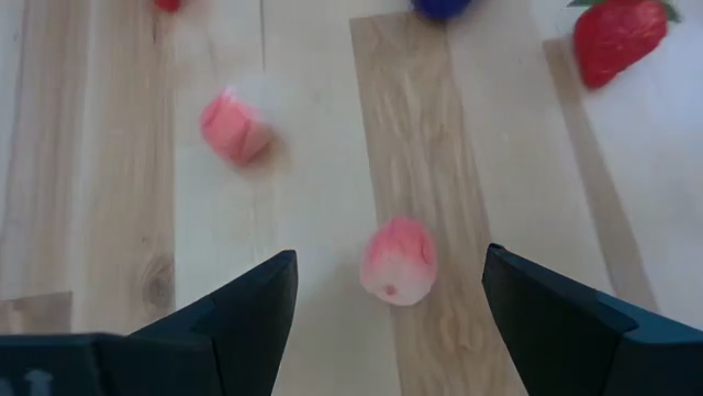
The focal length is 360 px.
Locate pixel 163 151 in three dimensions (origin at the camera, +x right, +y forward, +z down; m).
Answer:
(-0.088, 0.162, -0.023)

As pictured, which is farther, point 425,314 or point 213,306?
point 425,314

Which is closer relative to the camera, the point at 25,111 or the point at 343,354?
the point at 343,354

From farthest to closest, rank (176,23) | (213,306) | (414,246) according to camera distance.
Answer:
(176,23) → (414,246) → (213,306)

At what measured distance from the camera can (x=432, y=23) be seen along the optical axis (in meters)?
0.173

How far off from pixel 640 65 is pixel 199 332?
0.685 ft

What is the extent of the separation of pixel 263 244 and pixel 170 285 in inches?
1.64

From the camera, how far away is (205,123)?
142 mm

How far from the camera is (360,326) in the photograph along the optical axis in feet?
0.465

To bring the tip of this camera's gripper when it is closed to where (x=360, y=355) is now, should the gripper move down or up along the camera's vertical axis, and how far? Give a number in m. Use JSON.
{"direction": "down", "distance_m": 0.041}

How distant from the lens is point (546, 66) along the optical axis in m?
0.165

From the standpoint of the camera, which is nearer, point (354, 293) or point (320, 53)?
point (354, 293)

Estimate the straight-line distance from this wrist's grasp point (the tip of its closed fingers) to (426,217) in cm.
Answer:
4.8

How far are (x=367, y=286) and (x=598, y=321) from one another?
0.266 feet

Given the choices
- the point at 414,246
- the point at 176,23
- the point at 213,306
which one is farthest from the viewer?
the point at 176,23

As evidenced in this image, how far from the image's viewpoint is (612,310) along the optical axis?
0.065 meters

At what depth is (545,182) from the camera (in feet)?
0.501

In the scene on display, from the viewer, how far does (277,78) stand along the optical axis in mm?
169

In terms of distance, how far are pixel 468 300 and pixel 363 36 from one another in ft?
0.428

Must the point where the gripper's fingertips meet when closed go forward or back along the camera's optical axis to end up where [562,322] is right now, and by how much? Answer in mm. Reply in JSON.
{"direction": "back", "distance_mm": 40}

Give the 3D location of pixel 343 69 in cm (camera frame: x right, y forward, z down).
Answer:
(-0.6, 16.9, -6.3)

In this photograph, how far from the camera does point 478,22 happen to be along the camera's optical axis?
6.78 inches

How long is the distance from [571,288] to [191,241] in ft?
0.457

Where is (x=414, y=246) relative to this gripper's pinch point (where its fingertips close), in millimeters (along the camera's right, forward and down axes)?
(11, 16, -3)

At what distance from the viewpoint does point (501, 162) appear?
0.155m

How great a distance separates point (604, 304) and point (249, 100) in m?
0.154

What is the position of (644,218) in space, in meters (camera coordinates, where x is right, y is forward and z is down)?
(0.121, 0.148, 0.007)
